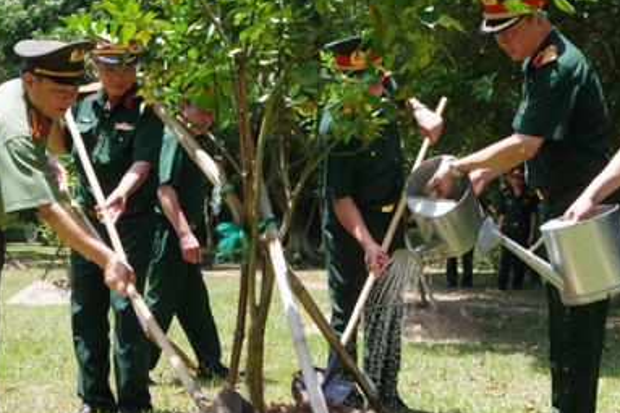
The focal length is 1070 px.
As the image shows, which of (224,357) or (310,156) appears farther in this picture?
(224,357)

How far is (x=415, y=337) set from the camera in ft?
34.1

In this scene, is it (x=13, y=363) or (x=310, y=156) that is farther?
(x=13, y=363)

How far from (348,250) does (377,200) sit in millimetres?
319

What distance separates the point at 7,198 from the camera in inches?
174

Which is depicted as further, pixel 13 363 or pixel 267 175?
pixel 13 363

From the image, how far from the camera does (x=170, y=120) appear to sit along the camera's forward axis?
4.65 metres

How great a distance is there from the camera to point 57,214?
439cm

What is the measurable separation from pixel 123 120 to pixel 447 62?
511 cm

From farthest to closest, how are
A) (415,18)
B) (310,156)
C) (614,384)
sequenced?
(614,384), (310,156), (415,18)

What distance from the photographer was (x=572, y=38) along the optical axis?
47.2 feet

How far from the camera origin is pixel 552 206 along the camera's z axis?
4.86 m

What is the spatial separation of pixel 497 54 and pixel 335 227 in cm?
757

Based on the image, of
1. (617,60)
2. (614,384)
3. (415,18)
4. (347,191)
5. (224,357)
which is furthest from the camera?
(617,60)

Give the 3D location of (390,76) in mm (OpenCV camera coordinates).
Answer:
(372, -592, 4887)

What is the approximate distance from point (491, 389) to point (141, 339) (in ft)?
8.48

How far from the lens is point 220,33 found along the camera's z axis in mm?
3972

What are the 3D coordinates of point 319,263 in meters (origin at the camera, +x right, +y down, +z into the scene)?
(0.24, 1.37, 25.70)

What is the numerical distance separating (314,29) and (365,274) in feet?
7.02

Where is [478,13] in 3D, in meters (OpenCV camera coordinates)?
(1.81, -2.07, 11.46)

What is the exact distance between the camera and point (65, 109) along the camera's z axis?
4765 millimetres

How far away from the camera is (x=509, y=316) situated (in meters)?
13.0

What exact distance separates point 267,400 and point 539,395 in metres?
1.80
